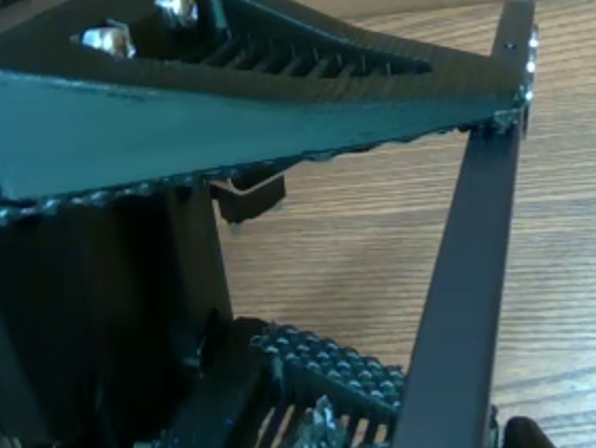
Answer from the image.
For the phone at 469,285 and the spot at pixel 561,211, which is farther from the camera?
the spot at pixel 561,211
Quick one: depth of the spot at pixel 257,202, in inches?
8.6 inches
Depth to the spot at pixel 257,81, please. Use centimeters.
10.2 centimeters
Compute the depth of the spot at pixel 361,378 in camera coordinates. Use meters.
0.168 meters
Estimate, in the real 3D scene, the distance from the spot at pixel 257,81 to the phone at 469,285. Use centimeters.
4.3 centimeters
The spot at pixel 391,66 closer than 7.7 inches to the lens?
yep
